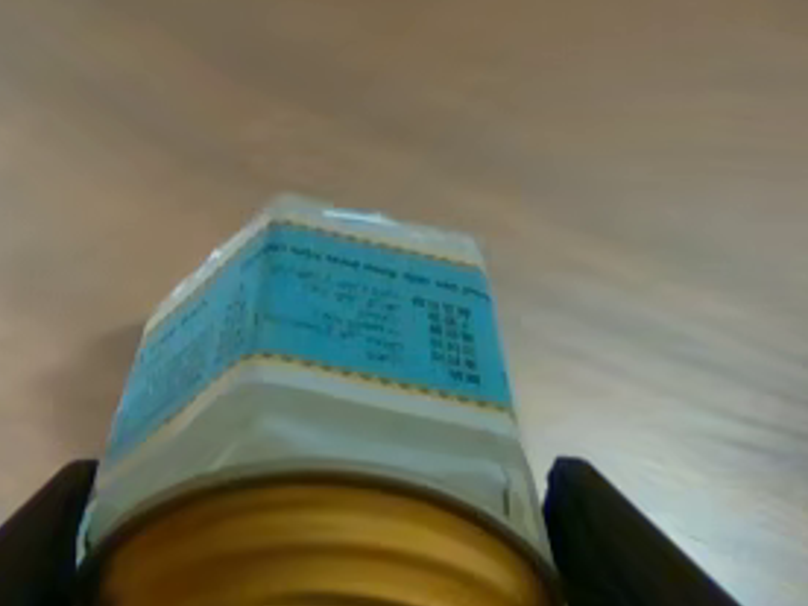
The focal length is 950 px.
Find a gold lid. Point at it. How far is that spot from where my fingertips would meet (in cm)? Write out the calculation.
Where the fingertips would meet: at (327, 512), depth ≈ 9.5 cm
Gold lid: at (329, 586), depth ≈ 6.5 cm
Forward = object depth - fingertip depth = 6.5 - 9.5 = -3.0 cm
Right of the fingertips ≈ 0.0 cm
Down from the fingertips ≈ -0.5 cm
Total distance = √(forward² + right² + down²) = √((-3.0)² + 0.0² + (-0.5)²) = 3.0 cm
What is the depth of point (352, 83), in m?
0.20
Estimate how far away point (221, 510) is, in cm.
6.9
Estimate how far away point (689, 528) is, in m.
0.23
